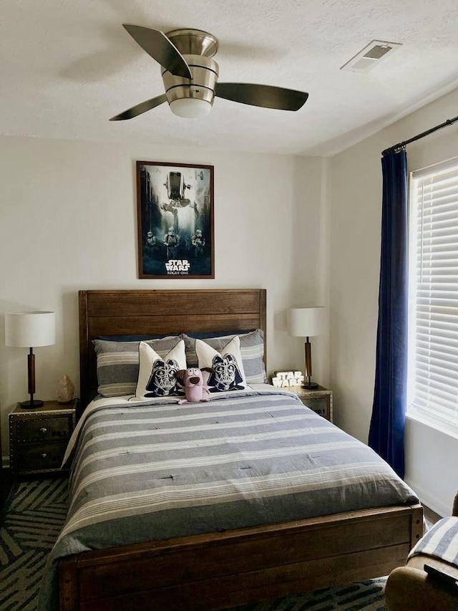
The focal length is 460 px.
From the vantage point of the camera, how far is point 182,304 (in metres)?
3.89

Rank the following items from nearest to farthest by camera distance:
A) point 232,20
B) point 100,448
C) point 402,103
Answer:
point 232,20, point 100,448, point 402,103

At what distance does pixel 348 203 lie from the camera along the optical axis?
155 inches

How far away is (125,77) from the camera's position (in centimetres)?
253

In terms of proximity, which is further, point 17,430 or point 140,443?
point 17,430

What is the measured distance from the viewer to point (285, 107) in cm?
228

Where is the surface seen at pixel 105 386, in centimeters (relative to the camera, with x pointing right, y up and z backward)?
(-90, -59, -334)

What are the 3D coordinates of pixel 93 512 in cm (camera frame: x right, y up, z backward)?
(-54, -83, -182)

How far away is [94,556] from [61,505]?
56.2 inches

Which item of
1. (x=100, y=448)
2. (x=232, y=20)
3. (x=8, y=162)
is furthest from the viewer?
(x=8, y=162)

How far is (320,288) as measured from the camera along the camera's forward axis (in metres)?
4.31

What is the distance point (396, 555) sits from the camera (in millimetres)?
2088

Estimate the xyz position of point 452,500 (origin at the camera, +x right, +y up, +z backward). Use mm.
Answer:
(1380, -1201, -2814)

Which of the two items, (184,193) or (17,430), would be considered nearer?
(17,430)

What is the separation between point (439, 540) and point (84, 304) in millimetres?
2901

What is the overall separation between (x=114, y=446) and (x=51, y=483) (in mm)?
1261

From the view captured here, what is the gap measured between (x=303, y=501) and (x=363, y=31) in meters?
2.13

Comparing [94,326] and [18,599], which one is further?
[94,326]

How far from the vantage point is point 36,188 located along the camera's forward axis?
3.62 meters

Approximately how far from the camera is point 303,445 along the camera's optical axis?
2369mm

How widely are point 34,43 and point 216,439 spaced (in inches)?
85.1

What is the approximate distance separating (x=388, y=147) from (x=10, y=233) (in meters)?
2.96

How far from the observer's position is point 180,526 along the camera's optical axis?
6.04 feet
